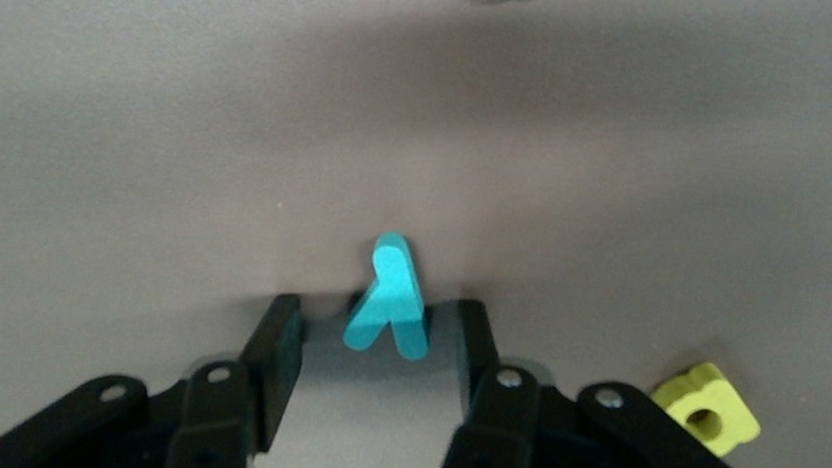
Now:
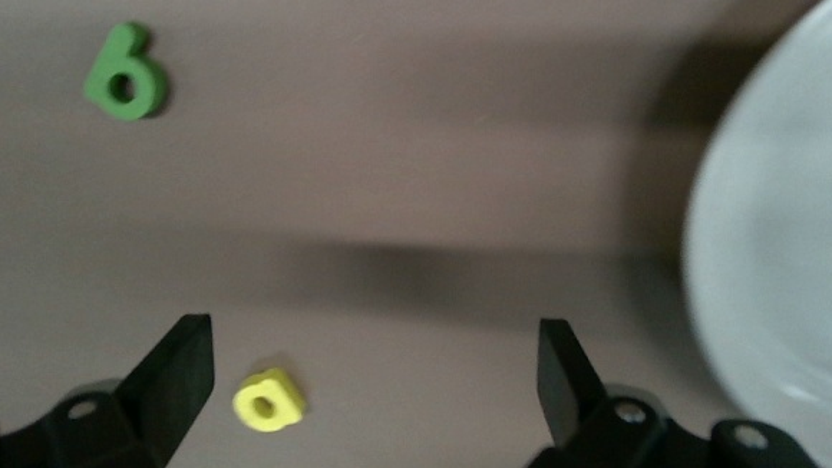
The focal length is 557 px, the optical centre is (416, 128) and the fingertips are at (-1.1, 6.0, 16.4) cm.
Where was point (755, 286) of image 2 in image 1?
out of view
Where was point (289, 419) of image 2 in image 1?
[742, 436]
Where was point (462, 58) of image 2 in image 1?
out of view
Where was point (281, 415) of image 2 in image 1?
[731, 431]
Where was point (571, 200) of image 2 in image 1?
out of view
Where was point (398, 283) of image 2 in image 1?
out of view
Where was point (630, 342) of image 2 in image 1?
out of view
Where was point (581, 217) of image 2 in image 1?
out of view
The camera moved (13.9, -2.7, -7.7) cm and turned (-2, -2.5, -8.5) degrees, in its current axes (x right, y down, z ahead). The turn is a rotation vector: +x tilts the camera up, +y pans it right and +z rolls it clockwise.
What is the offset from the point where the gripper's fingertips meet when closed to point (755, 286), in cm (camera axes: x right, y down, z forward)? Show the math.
In image 1: out of view, so can't triangulate
Depth by eye ~ 19.1 cm
Right of the camera ~ 11.8 cm
Down from the camera ~ 5.5 cm
From the fingertips = (right, down, depth) - fingertips = (11.8, 5.5, 19.1) - (-1.1, 6.0, 16.4) = (12.9, -0.5, 2.7) cm
Is that point where the fingertips would close? no
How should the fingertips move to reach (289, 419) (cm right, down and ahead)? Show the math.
In image 1: (742, 436)
Lens distortion: small
Corrected for the turn = (742, 436) rotated by (2, 2.5, 8.5) degrees = (720, 465)
Shift in x = 720 - 289 = 431 px
Pixels from centre = 720 - 416 = 304 px
Depth = (focal length * move right - pixels from centre * move ahead) / shift = (557 * 13.9 - 304 * (-7.7)) / 431 = (7742.3 - (-2340.8)) / 431 = 10083.1 / 431 = 23.4 cm
Right of the camera ~ -5.4 cm
Down from the camera ~ 12.4 cm
From the fingertips = (right, down, depth) - fingertips = (-5.4, 12.4, 23.4) - (-1.1, 6.0, 16.4) = (-4.3, 6.4, 7.0) cm
Is that point where the fingertips would close? no
